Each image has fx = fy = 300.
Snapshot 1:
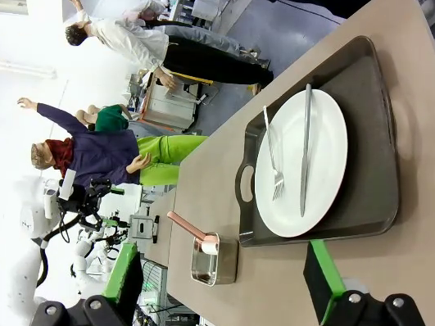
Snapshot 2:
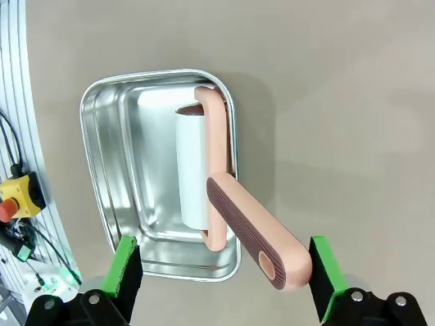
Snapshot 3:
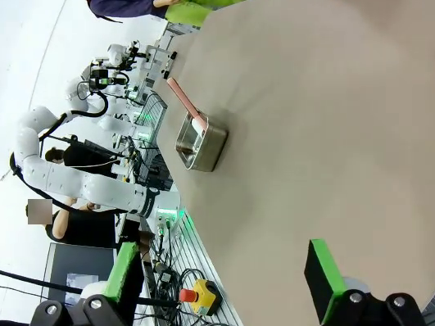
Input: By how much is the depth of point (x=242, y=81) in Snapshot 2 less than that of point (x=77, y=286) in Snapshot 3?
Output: 38 in
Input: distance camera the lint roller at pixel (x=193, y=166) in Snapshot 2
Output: 9 in
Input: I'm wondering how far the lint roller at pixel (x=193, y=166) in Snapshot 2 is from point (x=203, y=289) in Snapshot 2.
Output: 7 in
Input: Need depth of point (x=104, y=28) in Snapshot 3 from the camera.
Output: 163 in
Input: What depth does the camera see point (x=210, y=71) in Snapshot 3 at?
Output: 35 in
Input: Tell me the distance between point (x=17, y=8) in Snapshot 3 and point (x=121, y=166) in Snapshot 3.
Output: 131 in
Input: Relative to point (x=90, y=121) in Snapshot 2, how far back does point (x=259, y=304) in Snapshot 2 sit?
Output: 4 in
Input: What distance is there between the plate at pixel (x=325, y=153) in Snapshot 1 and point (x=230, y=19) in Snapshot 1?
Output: 144 in
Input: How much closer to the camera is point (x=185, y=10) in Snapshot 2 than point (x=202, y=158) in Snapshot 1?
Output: 33 in
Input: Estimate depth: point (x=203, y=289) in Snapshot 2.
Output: 13 in
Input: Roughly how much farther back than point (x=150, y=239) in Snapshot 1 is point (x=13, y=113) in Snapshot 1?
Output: 53 in
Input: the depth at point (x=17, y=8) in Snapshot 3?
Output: 135 in
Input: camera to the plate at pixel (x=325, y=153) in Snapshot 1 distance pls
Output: 17 in
